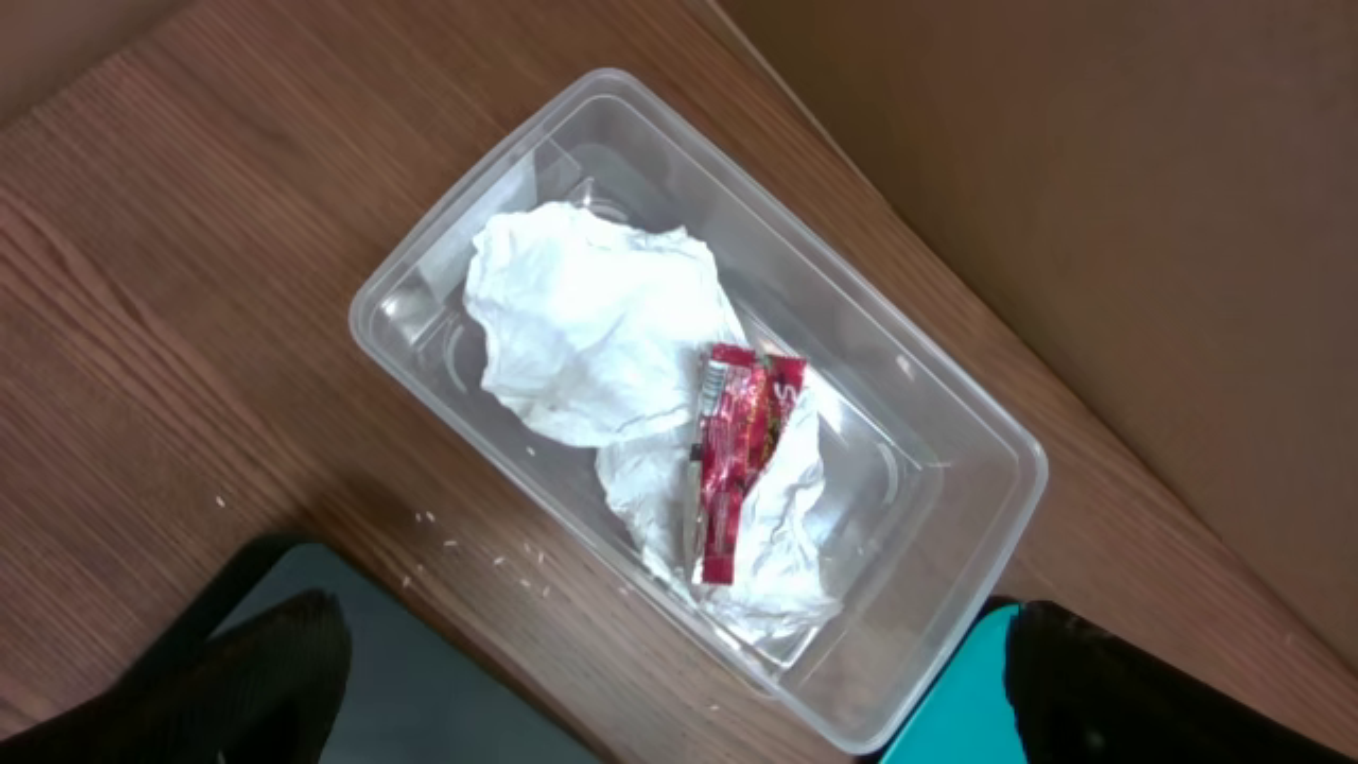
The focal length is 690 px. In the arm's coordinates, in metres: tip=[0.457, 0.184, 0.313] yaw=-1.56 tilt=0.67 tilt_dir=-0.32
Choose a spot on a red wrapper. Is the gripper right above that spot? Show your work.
Red wrapper: pixel (752, 383)
Going straight down, the gripper lands at: (541, 531)
Gap right in the image ≈ 0.114 m
Gap up in the image ≈ 0.086 m
Image right, in the arm's axes = (cos(yaw), sin(yaw)) = (cos(-1.56), sin(-1.56)) = (0.011, -1.000)
Image up, in the arm's axes = (-sin(yaw), cos(yaw)) = (1.000, 0.011)
Move = gap right × image right + gap up × image up = 0.114 × (0.011, -1.000) + 0.086 × (1.000, 0.011) = (0.087, -0.113) m
New position = tip + move = (0.457, 0.184) + (0.087, -0.113) = (0.544, 0.071) m
Length of the move = √(0.087² + (-0.113)²) = 0.143 m
Lined up (within 0.02 m)? 0.143 ≥ 0.02, so no
